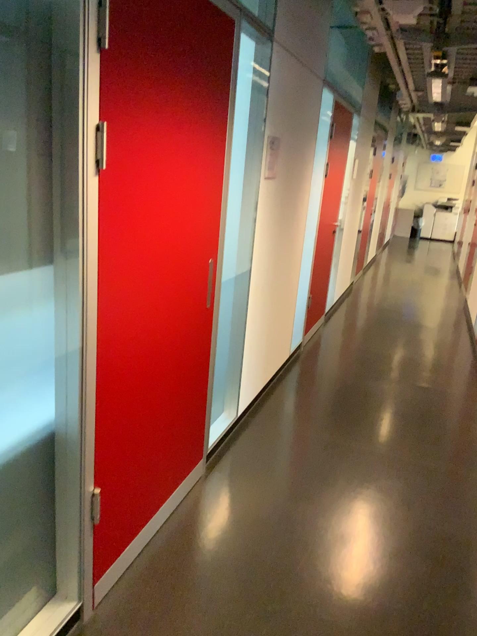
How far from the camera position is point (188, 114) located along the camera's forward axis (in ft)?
6.29

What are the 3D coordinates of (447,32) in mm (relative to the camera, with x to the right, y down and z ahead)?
(1088, -1447, 2742)

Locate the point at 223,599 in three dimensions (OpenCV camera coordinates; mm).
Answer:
(-51, 1060, 1947)

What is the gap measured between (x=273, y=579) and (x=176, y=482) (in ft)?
2.03

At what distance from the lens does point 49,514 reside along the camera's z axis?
1.70 m

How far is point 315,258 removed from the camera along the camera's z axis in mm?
4691

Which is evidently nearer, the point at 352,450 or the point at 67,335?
the point at 67,335

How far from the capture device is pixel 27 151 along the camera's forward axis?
1.34 metres

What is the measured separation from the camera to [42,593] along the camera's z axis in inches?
70.6

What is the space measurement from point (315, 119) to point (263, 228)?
1.22 meters

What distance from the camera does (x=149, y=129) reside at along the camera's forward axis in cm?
167

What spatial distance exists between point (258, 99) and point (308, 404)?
2.00 metres

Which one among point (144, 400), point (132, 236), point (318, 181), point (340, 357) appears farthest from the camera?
point (340, 357)

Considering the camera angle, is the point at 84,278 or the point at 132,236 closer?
the point at 84,278

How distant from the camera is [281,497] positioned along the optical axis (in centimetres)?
259

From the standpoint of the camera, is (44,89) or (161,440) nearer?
(44,89)

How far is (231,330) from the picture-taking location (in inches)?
115

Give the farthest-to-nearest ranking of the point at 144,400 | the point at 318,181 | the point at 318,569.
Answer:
the point at 318,181
the point at 318,569
the point at 144,400

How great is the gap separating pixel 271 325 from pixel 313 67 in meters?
1.77

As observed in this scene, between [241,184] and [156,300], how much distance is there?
1139 millimetres

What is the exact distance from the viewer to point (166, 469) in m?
2.30

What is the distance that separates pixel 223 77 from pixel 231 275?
1032 millimetres

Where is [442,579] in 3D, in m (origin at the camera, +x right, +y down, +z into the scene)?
(0.84, 1.09, 2.16)
